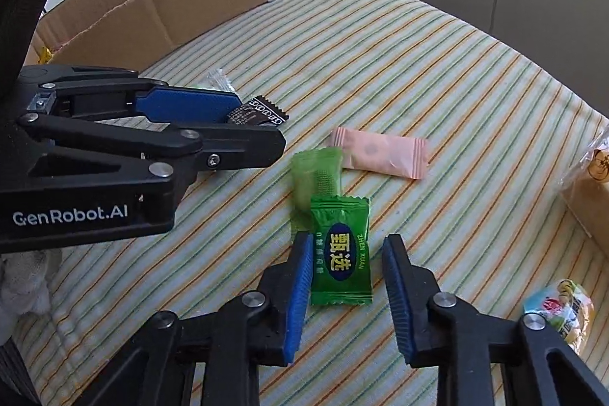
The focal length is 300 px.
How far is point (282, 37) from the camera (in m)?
0.195
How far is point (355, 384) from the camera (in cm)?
9.8
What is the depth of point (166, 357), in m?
0.050
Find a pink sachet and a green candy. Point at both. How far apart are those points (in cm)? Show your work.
Pink sachet: at (367, 151), depth ~ 14.3 cm
Green candy: at (340, 220), depth ~ 12.2 cm
Gap in the image plane ~ 3.2 cm
Depth gap = 14.3 - 12.2 = 2.1 cm
Total distance = sqrt(gap in the image plane**2 + depth gap**2) = sqrt(3.2**2 + 2.1**2) = 3.8 cm
